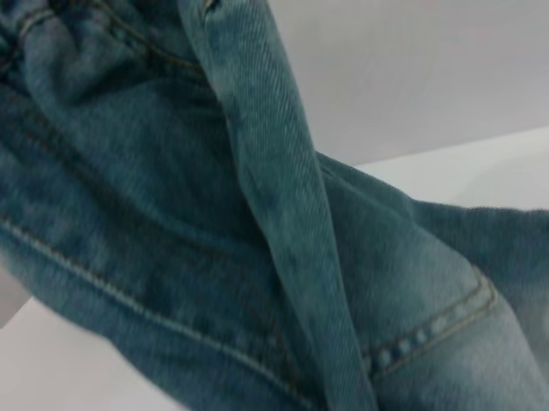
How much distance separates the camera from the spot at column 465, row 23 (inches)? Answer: approximately 12.0in
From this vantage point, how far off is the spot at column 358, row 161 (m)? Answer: approximately 0.432m
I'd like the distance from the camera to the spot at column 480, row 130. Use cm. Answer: approximately 35.9cm
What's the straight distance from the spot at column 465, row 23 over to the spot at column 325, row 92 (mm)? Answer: approximately 111mm
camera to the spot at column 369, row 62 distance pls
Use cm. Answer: approximately 35.1cm
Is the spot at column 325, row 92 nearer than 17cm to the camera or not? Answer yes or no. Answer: no
